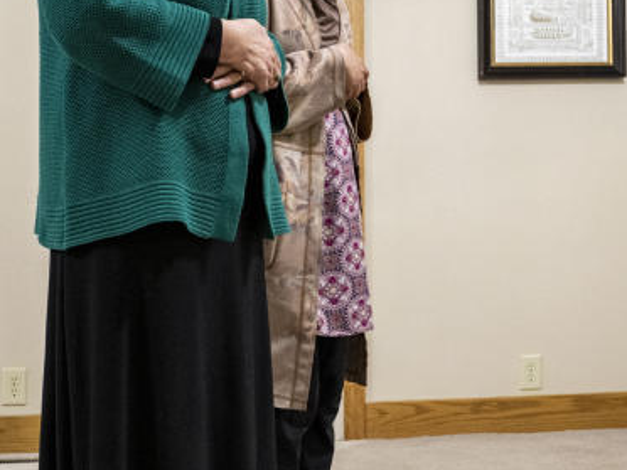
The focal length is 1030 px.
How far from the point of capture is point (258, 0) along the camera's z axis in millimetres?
1525

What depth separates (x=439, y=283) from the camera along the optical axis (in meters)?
3.50

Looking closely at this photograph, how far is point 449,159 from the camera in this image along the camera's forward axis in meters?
3.51

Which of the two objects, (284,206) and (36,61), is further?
(36,61)

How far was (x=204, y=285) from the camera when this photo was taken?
1375 mm

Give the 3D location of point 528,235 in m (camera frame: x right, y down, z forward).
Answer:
(0.72, 0.00, 3.59)

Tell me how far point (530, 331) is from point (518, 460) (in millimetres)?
570

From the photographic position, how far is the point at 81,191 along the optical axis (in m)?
1.32

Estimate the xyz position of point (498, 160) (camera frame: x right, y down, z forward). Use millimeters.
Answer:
(611, -251, 3558)

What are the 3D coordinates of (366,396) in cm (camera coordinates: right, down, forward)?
(17, 53, 341)

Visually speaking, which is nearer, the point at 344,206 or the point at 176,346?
the point at 176,346

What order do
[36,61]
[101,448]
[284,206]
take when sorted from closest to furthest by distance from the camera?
[101,448] < [284,206] < [36,61]

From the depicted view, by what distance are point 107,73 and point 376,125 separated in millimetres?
2198

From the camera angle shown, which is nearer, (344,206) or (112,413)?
(112,413)

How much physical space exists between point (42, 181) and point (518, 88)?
7.98ft

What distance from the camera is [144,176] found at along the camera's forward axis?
4.28 ft

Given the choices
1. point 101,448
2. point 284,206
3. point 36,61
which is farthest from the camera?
point 36,61

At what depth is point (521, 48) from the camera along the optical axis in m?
3.55

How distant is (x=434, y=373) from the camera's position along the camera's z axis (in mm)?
3497

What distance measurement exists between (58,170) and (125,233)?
15 centimetres

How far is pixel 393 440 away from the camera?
3.41 m

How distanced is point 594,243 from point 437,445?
906mm

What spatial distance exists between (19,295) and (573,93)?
1981mm
